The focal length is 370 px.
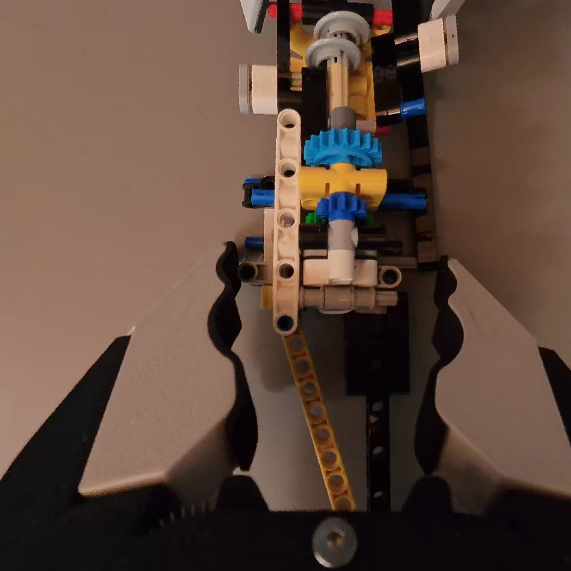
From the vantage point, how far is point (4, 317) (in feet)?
0.54

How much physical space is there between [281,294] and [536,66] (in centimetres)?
15.7

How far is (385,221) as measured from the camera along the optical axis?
0.496ft

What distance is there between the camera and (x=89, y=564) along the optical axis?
0.06 metres

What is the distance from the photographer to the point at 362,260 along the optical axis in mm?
109

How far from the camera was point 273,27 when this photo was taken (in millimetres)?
164

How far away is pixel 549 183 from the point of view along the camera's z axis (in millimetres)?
148

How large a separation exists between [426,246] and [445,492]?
0.10 m

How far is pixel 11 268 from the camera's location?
0.17 metres

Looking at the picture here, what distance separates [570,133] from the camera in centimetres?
14.8

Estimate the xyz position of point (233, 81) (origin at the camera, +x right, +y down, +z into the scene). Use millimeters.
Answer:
(-19, -86, 163)

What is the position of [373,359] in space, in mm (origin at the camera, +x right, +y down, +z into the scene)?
(35, 28, 136)

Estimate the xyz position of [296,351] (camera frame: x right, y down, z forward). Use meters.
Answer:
(0.006, 0.023, 0.129)

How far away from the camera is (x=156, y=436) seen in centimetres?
7.2
